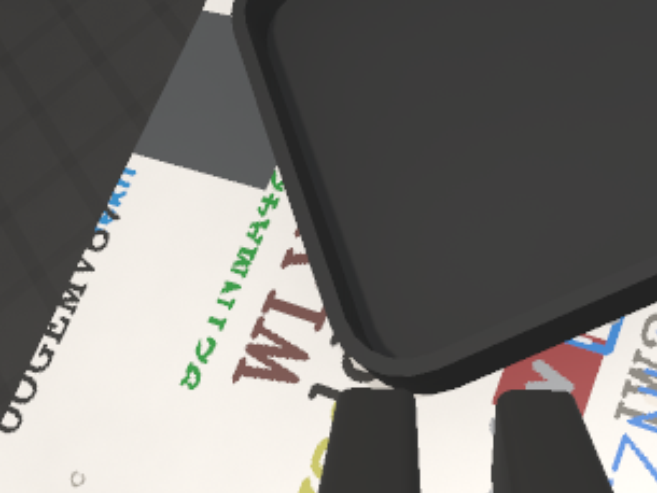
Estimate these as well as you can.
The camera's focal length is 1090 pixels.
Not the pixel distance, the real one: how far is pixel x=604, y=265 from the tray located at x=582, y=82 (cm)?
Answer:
5.7
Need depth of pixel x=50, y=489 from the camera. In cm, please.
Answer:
33.1
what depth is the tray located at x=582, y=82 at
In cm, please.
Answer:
31.4
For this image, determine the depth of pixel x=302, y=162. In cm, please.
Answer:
33.2
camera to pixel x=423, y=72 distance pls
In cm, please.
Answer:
33.4
